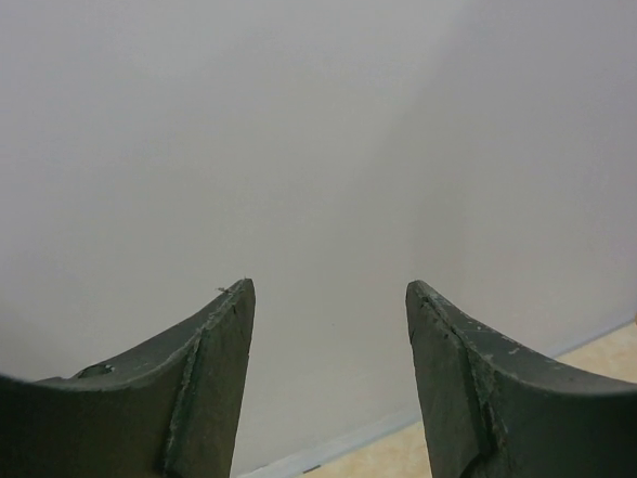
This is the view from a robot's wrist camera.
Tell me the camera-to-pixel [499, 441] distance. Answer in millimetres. Depth: 66 mm.
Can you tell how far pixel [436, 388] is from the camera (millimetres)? 107 mm, roughly.
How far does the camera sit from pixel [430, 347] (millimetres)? 112 mm from the camera.
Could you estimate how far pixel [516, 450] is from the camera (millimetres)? 62 mm, roughly.
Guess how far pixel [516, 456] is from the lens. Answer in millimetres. The camera is 63 mm from pixel [516, 456].
